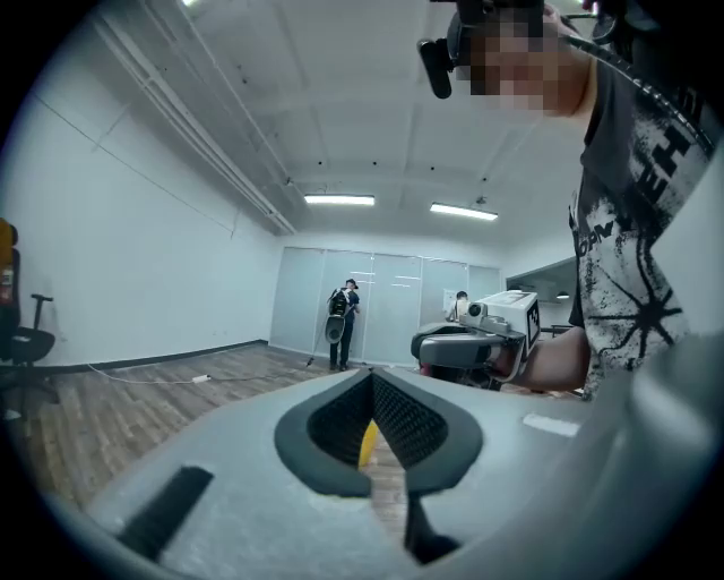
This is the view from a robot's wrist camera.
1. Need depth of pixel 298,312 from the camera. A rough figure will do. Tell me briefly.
Close to 3.8 m.
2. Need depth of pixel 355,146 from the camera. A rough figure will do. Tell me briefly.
Close to 2.6 m.
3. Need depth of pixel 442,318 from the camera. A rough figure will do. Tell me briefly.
Close to 3.7 m.
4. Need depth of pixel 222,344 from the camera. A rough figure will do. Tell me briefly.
Close to 2.5 m.
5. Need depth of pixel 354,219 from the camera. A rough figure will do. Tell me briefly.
Close to 4.2 m.
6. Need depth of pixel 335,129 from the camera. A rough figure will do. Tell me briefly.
Close to 2.3 m.
